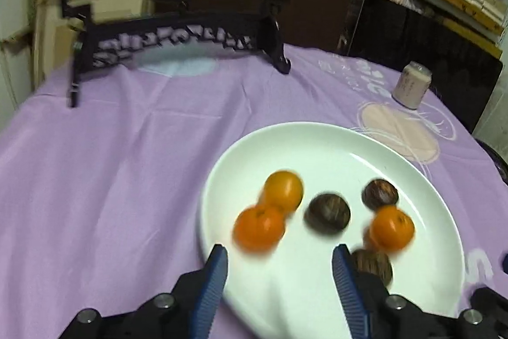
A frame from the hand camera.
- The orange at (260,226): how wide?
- 3.8 cm
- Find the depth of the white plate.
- 19.1 cm
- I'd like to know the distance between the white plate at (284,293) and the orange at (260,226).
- 5.5 cm
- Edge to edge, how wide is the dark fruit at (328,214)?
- 3.9 cm
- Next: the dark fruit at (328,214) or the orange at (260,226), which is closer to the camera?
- the orange
